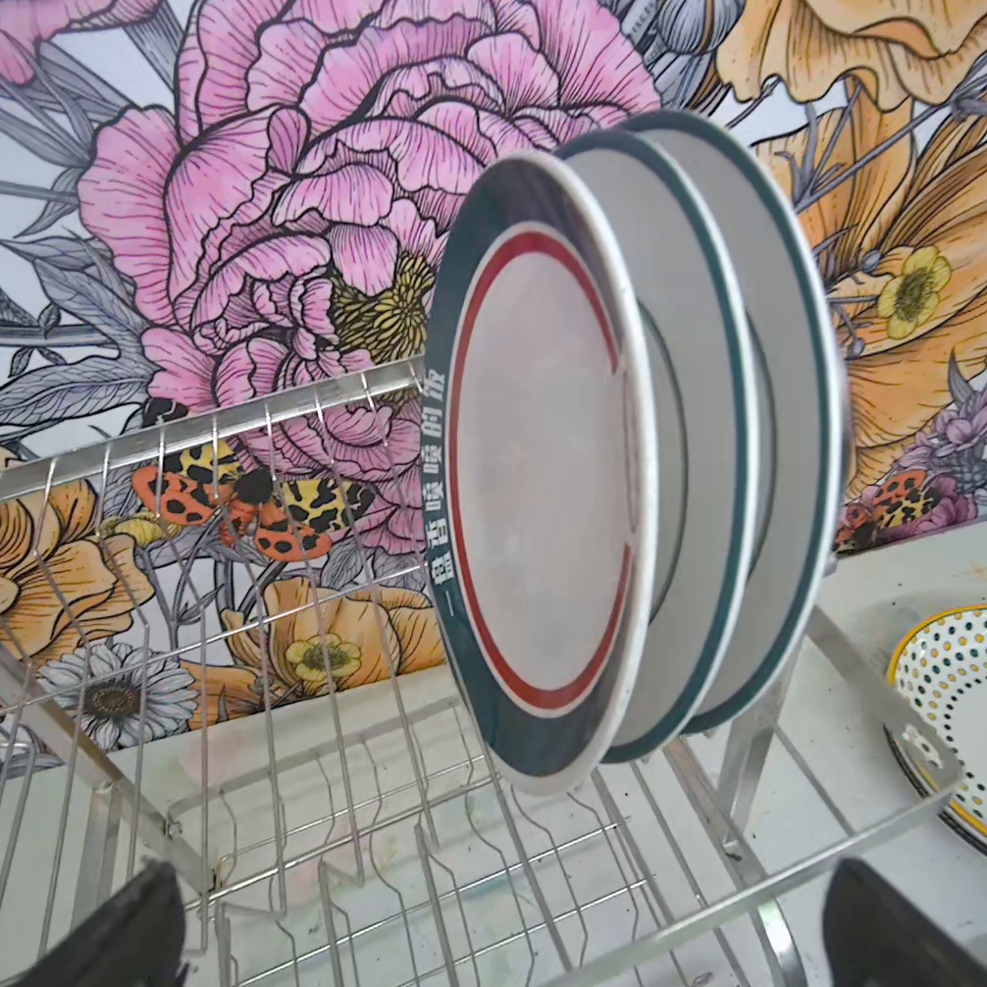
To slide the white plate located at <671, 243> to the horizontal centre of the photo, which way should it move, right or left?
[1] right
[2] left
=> 2
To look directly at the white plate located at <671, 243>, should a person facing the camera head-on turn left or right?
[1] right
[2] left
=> 2
